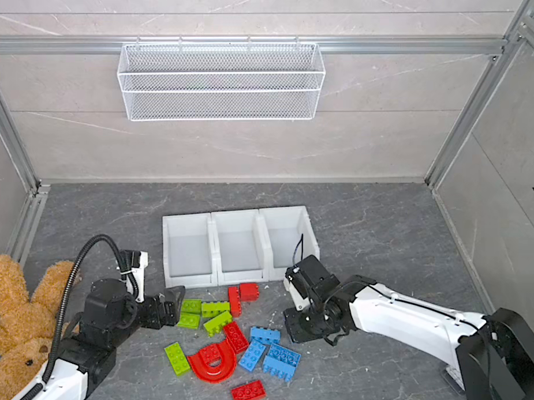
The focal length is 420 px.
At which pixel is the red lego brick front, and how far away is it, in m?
(252, 391), 0.835 m
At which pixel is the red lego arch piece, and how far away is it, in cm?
(214, 365), 88.7 cm
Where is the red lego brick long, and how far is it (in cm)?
(234, 298), 96.5 cm
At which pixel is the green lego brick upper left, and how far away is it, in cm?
(194, 305), 97.5 cm
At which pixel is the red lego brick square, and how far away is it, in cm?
(249, 292), 98.1 cm
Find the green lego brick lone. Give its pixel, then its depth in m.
(177, 359), 0.876 m
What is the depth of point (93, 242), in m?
0.631
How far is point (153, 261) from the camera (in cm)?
106.1
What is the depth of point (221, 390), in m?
0.857
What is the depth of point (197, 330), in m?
0.935
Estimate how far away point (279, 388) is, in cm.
86.1
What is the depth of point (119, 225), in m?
1.133
